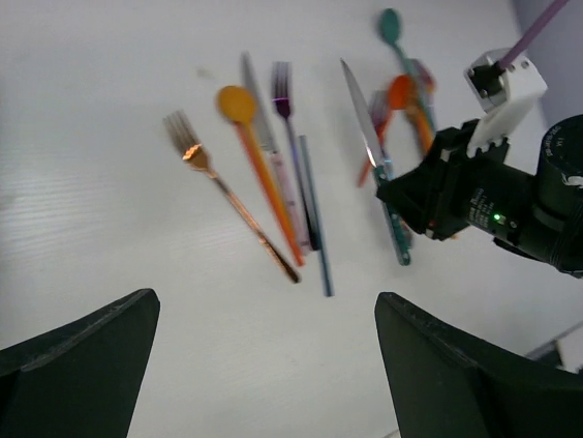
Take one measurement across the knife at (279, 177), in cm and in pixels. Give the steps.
Real span ≈ 22.2 cm
Endpoints: (242, 62), (304, 253)
Span in the image = √((304 - 242)² + (253 - 62)²) = 201 px
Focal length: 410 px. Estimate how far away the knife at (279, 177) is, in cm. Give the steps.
Depth = focal length × real span / span in the image = 410 × 22.2 / 201 = 45.3 cm
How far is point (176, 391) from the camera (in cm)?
36.6
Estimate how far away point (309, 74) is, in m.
0.485
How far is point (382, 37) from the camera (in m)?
0.549
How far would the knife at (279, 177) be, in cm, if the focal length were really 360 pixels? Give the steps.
Depth = focal length × real span / span in the image = 360 × 22.2 / 201 = 39.8 cm
